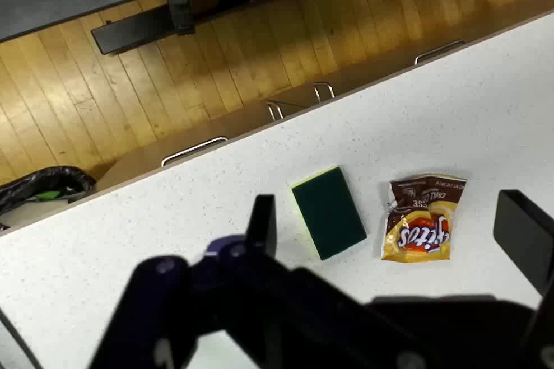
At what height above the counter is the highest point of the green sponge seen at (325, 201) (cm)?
1.7 cm.
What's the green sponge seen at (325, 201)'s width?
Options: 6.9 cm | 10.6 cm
6.9 cm
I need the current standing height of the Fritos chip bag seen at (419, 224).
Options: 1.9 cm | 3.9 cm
3.9 cm
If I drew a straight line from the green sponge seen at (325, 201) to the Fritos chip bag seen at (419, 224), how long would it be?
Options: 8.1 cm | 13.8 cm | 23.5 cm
13.8 cm
